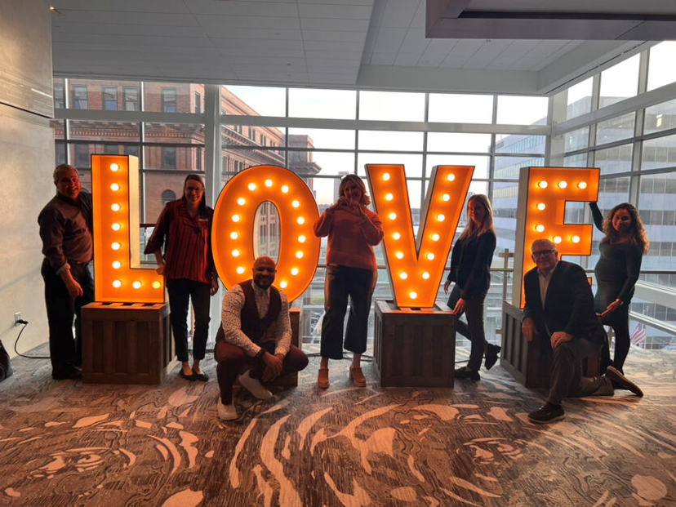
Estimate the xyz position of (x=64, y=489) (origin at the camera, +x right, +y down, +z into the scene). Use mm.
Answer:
(-1373, 1182, 2324)

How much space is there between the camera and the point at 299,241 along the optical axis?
12.4 ft

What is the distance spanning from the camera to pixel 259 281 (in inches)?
125

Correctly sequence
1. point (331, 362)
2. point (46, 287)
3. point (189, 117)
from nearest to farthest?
point (46, 287) < point (331, 362) < point (189, 117)

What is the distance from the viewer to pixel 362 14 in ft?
16.2

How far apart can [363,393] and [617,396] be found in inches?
80.0

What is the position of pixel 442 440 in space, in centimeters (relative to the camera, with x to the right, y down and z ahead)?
(66, 117, 291)

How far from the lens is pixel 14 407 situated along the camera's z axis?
3.25m

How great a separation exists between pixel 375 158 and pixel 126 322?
22.2 ft

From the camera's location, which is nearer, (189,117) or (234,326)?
(234,326)

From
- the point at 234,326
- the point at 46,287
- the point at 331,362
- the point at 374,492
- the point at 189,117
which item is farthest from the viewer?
the point at 189,117

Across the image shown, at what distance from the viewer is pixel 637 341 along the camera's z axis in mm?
7699

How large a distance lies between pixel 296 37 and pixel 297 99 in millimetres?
3309

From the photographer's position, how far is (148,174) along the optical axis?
929 cm

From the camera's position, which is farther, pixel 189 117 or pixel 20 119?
pixel 189 117

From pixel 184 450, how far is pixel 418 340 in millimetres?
1921

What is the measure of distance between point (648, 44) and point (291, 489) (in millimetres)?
6999

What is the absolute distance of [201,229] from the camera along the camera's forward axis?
3.66 meters

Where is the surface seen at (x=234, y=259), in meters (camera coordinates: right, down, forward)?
(-0.82, 0.05, 3.67)

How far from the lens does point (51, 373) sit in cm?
391

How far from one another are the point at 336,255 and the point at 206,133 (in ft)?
20.3

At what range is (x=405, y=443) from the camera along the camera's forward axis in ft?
9.37

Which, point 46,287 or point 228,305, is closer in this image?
point 228,305
